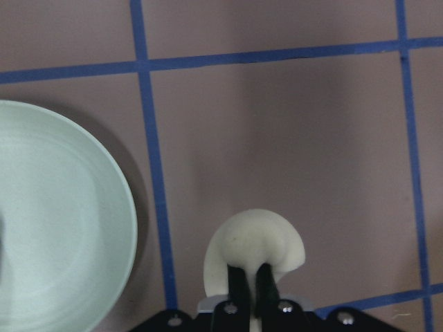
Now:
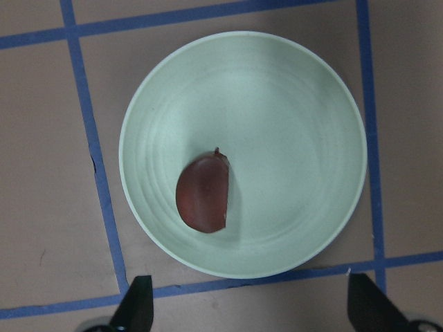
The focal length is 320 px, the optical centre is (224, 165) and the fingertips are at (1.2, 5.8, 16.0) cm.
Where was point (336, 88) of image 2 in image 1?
[104, 158]
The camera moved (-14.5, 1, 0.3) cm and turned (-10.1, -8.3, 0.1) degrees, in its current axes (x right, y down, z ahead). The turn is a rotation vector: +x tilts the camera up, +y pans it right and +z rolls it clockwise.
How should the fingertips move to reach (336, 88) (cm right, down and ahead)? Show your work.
In image 1: (104, 158)
Lens distortion: small
Without the rotation = (104, 158) rotated by (10.1, 8.3, -0.1) degrees = (153, 102)
Parallax in x = 153 - 336 = -183 px
Pixels from centre = 153 - 224 = -71 px
Depth = (focal length * move right - pixels from centre * move ahead) / parallax = (320 * (-14.5) - (-71) * 0.3) / (-183) = (-4640 - (-21.3)) / (-183) = -4618.7 / (-183) = 25.2 cm
Right of the camera = (x - centre x) * depth / focal length = (336 - 224) * 25.2 / 320 = 8.8 cm
Down from the camera = (y - centre y) * depth / focal length = (88 - 165) * 25.2 / 320 = -6.1 cm
From the fingertips = (right, down, depth) - fingertips = (8.8, -6.1, 25.2) - (1.2, 5.8, 16.0) = (7.6, -11.9, 9.2) cm
Between the fingers? no
